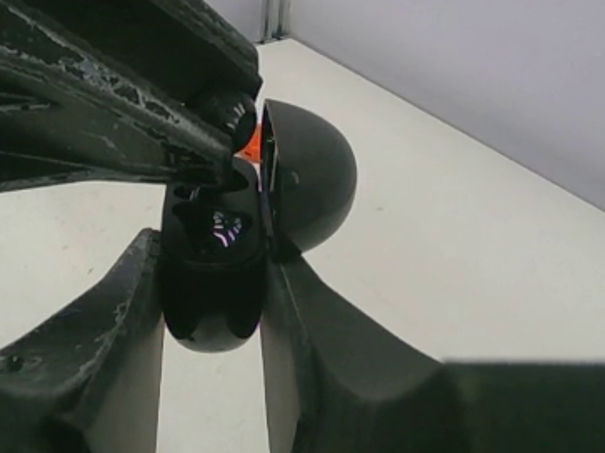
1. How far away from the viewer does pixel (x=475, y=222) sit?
59.1 cm.
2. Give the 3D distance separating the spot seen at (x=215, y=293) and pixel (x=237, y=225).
It's about 1.4 cm.
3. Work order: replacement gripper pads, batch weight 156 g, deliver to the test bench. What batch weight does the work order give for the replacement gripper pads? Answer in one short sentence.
The batch weight is 156 g.
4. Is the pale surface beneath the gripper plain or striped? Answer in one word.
Plain
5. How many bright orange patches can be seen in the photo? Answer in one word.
One
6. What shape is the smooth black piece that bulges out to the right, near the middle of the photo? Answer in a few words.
Rounded, like a half dome
